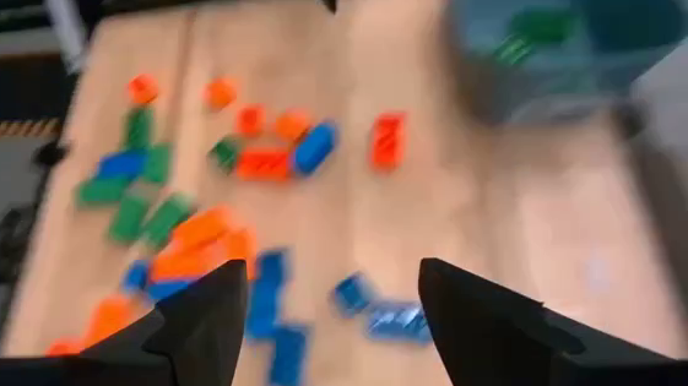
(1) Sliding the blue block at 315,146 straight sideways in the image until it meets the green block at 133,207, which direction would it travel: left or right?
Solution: left
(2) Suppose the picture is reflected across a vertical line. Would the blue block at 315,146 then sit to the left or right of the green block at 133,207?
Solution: left
